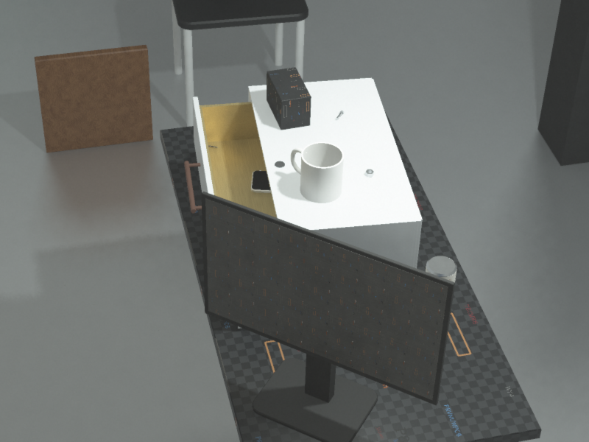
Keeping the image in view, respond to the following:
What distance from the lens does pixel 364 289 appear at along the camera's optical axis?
7.753ft

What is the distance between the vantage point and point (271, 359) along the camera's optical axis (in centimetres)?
272.5

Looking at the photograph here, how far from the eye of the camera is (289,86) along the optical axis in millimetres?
2852

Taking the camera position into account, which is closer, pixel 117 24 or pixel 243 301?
pixel 243 301

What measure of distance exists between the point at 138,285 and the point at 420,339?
1.732 meters

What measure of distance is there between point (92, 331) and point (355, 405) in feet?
4.532

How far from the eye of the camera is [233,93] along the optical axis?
4732mm

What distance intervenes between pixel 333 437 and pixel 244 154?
0.766 m

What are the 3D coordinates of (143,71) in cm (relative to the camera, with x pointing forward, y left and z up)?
(431.5, 50.2, 49.8)

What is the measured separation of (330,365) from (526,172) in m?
2.052

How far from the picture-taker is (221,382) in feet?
12.001

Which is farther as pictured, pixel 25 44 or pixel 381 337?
pixel 25 44

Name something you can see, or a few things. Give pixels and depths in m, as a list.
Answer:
- mug (320, 172): 2.620 m
- box (288, 98): 2.818 m

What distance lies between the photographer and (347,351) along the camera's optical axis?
2.488 meters

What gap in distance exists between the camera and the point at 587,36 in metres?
4.108

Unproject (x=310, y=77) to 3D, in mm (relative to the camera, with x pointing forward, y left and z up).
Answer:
(4823, -59, 534)

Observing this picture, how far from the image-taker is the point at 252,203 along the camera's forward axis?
9.443 ft

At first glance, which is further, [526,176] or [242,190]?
[526,176]
